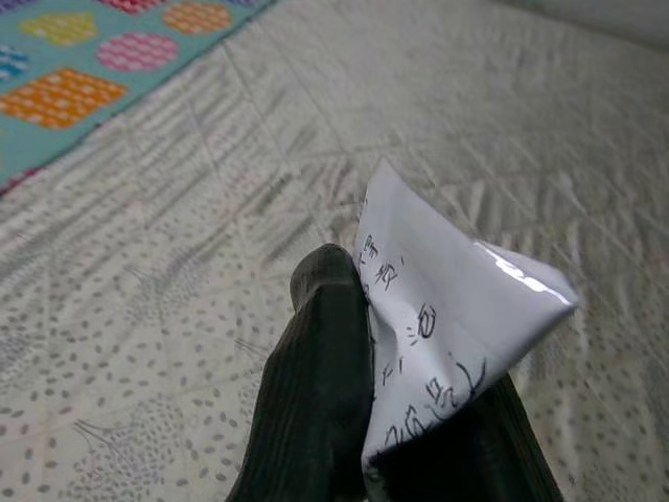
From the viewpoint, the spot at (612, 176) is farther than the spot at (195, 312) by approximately 25 centimetres.
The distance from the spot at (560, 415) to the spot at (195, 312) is 37 centimetres.
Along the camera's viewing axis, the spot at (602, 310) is 50 centimetres out.
